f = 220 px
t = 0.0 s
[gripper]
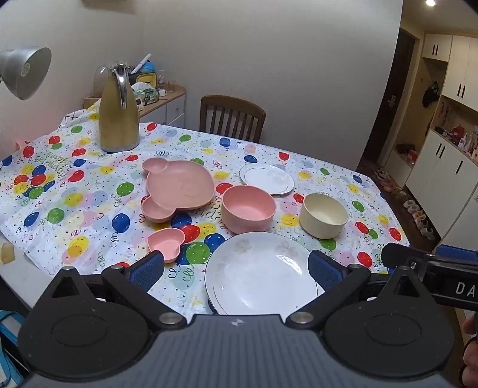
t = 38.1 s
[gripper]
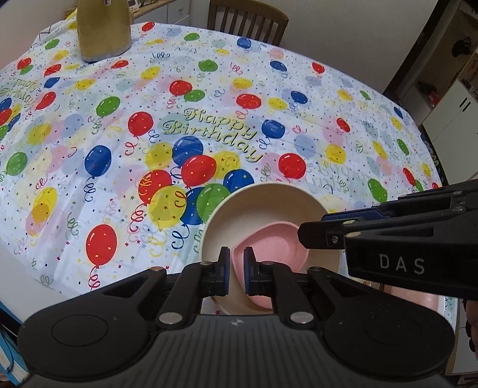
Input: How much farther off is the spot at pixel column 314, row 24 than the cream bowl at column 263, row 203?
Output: 0.710m behind.
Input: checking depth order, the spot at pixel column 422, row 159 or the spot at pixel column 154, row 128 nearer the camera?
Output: The spot at pixel column 154, row 128 is nearer.
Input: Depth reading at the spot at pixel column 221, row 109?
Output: It's about 0.353m away.
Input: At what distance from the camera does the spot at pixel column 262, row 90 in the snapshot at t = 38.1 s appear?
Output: Somewhere near 0.401m.
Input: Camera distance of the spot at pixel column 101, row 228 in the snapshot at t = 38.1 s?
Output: It's about 0.228m away.
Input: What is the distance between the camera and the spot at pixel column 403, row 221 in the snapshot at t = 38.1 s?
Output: That's 0.073m.
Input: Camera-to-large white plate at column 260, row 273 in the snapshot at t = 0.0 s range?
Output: 0.379m.
